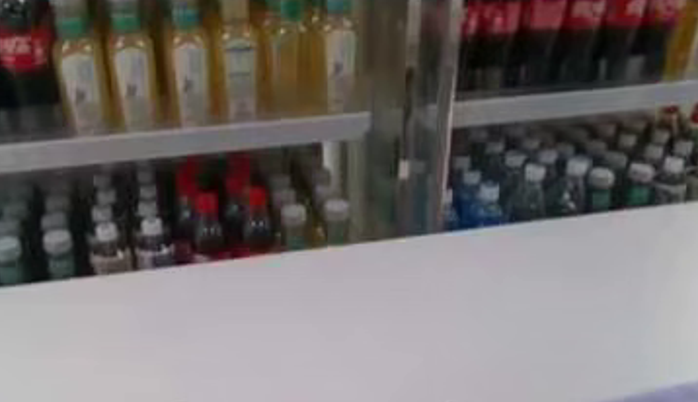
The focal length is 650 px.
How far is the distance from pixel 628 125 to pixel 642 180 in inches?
9.14

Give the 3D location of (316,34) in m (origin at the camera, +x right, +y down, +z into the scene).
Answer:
(-0.049, -0.234, 0.936)

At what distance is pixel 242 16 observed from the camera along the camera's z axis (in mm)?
895

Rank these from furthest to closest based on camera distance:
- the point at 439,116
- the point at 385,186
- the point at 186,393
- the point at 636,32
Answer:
the point at 636,32 → the point at 385,186 → the point at 439,116 → the point at 186,393

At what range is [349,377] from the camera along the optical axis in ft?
1.062

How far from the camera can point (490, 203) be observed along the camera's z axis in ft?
3.658

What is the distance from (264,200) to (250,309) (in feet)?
2.043

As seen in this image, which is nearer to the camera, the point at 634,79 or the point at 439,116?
the point at 439,116

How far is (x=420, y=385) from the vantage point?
12.67 inches

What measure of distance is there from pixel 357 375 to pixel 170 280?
146mm

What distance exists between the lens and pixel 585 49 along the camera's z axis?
3.549 feet

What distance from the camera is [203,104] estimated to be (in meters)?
0.909

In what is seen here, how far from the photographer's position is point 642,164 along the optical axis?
3.973ft

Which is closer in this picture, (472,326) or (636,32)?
(472,326)

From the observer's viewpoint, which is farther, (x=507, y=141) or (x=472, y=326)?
(x=507, y=141)

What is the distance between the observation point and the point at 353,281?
0.408 meters

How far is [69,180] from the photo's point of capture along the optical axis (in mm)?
1099

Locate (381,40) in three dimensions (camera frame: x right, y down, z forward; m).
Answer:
(0.042, -0.225, 0.943)

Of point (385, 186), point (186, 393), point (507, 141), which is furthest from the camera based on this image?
point (507, 141)

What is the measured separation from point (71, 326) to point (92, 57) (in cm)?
58.3

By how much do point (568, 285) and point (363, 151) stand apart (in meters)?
0.632

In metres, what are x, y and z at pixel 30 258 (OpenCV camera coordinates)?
(-0.485, 0.086, 0.928)

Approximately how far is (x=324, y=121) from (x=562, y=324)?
626 millimetres
